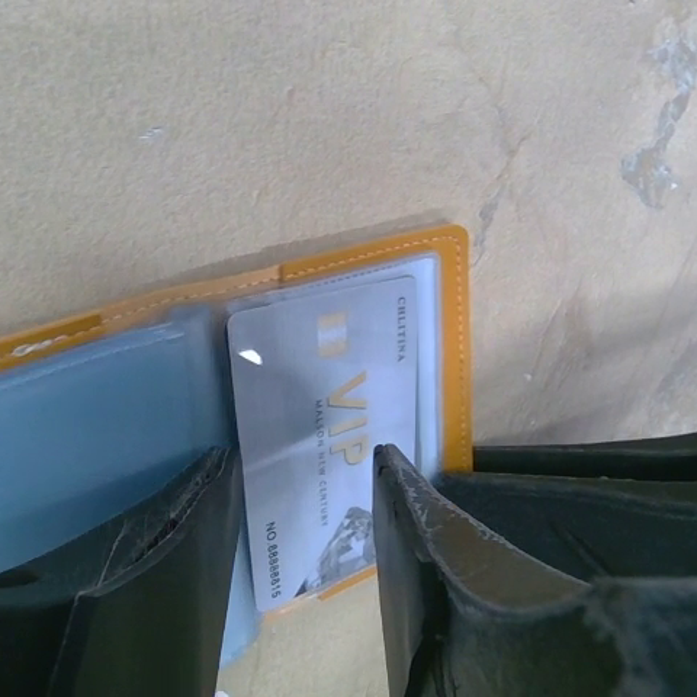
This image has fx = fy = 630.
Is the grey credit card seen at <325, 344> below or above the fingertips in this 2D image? above
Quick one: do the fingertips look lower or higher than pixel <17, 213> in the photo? lower
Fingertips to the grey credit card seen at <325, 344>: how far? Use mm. 29
